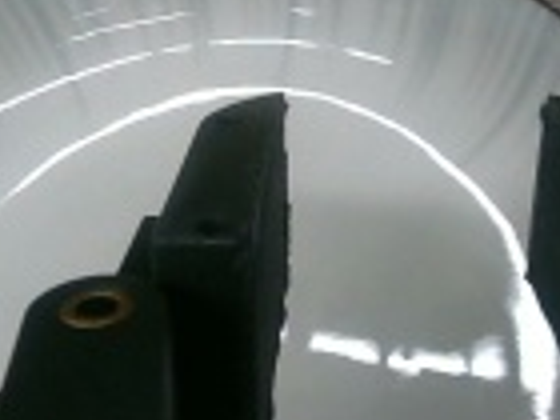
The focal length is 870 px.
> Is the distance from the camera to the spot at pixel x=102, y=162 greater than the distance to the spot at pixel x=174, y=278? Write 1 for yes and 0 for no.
1
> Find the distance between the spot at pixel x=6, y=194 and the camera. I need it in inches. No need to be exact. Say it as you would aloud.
Seven inches.
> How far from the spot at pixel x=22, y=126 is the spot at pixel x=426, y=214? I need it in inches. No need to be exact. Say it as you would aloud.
Four inches.
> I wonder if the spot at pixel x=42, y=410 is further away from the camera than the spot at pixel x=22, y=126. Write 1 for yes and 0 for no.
0
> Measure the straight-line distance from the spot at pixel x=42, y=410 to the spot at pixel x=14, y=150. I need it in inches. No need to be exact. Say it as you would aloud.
Five inches.
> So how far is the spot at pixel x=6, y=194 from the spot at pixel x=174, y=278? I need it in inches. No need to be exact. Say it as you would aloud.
Five inches.
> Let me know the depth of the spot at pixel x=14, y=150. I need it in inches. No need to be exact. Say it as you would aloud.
Seven inches.
